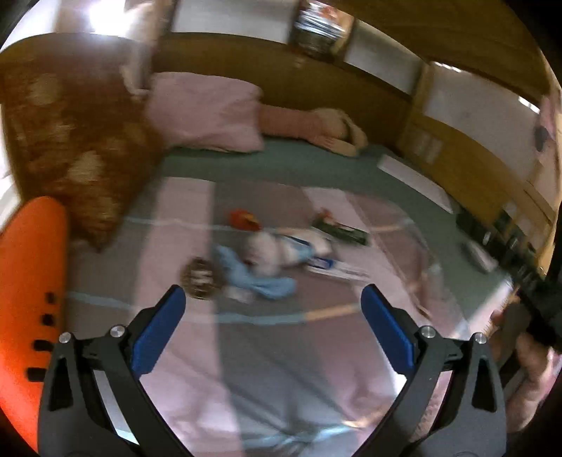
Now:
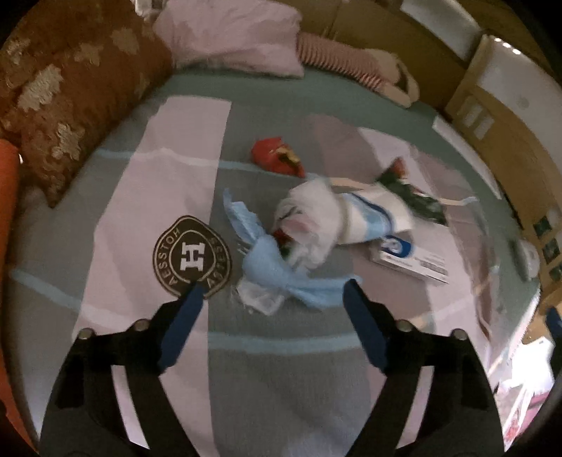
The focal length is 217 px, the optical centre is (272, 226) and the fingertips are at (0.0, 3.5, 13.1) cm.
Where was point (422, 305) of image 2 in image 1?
[349, 298]
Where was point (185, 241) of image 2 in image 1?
[197, 269]
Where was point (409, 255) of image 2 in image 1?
[332, 267]
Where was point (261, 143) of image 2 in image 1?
[233, 213]
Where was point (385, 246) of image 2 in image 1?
[313, 263]
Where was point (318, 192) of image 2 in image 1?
[264, 238]
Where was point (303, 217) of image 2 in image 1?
[257, 251]
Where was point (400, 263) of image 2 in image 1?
[326, 273]
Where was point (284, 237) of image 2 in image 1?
[249, 263]
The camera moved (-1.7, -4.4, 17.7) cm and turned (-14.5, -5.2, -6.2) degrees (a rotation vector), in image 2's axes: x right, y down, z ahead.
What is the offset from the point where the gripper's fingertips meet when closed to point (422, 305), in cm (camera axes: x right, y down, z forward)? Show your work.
Same point in image 1: (349, 298)
Lens distortion: too large to triangulate
Depth ≈ 21.4 cm
Right of the camera ≈ 19.1 cm
Down from the camera ≈ 10.1 cm
Offset = (right, down, depth) - fingertips = (19.1, 10.1, 21.4) - (0.0, 3.5, 13.1) = (19.1, 6.6, 8.3) cm
Would the fingertips close on that exact spot? no
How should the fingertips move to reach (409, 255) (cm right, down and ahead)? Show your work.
Same point in image 1: (332, 267)
Lens distortion: too large to triangulate
Depth ≈ 22.4 cm
Right of the camera ≈ 16.8 cm
Down from the camera ≈ 3.5 cm
Offset = (right, down, depth) - fingertips = (16.8, 3.5, 22.4) - (0.0, 3.5, 13.1) = (16.8, 0.0, 9.3) cm
Would the fingertips close on that exact spot? no
